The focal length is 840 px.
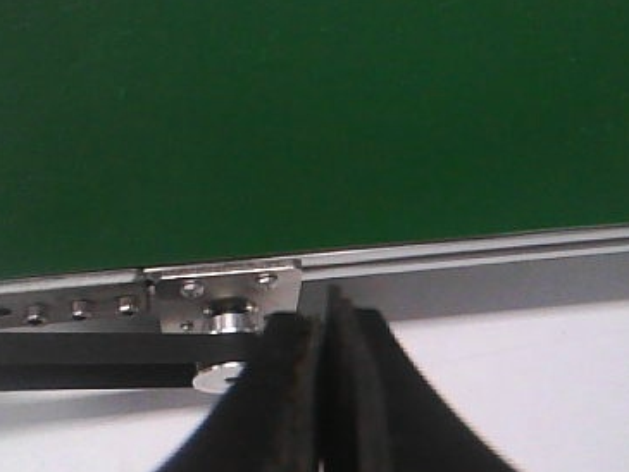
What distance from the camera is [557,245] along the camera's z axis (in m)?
0.298

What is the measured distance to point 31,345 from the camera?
0.269m

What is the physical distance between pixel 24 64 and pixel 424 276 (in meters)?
0.167

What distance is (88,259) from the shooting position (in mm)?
276

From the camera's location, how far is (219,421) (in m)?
0.088

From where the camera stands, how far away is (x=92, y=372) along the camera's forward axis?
0.290m

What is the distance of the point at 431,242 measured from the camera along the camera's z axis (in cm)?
28.6

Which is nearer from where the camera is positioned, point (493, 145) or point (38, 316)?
point (38, 316)

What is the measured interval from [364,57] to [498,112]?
0.180 ft

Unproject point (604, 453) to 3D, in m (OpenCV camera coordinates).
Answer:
(0.109, 0.081, 0.326)

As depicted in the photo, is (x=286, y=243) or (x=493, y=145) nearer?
(x=286, y=243)

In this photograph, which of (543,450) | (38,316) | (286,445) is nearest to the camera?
(286,445)

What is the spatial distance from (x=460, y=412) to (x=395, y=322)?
0.139ft

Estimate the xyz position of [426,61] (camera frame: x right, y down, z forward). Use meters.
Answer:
(0.043, -0.067, 0.320)

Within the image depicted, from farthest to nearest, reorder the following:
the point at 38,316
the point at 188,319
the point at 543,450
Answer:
the point at 543,450
the point at 188,319
the point at 38,316

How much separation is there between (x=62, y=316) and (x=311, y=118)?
0.109 meters

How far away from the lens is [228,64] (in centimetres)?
31.5

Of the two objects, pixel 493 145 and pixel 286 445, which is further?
pixel 493 145

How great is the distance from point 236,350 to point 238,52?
11.2 cm

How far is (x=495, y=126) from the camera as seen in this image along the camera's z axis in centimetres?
30.8

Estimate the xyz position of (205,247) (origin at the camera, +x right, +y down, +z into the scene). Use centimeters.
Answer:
(-3.6, 0.4, 28.0)

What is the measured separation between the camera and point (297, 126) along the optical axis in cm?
30.4

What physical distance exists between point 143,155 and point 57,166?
2.9cm
